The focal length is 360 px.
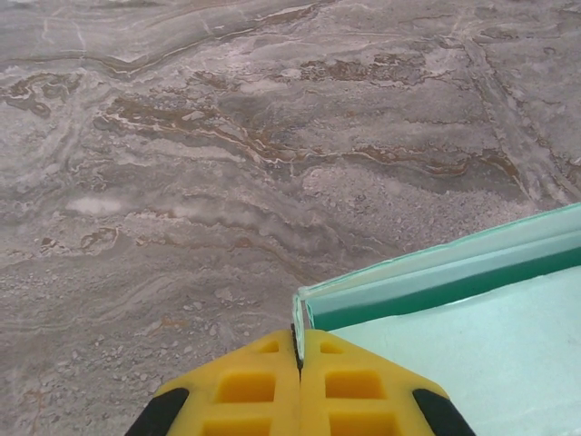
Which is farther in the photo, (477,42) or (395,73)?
(477,42)

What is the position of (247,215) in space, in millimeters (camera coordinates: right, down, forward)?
(-31, -2, 232)

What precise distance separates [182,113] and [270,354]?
23.8cm

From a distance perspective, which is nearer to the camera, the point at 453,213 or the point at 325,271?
the point at 325,271

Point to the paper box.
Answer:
(472, 337)

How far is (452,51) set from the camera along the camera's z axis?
0.341m

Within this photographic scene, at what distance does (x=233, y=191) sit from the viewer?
241mm

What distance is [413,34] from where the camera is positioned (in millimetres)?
349

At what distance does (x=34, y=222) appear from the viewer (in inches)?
8.55

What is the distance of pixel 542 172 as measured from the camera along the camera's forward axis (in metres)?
0.273

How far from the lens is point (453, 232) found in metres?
0.239

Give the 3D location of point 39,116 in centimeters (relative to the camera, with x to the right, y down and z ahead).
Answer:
(-18.7, -7.5, 25.8)

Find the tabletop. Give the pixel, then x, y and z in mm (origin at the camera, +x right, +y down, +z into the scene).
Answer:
(228, 163), at (-47, -39, 252)

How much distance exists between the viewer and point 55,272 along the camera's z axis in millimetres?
203

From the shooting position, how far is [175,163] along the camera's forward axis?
0.248 m

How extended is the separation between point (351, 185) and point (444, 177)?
0.234 feet

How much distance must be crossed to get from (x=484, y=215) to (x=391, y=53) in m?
0.179
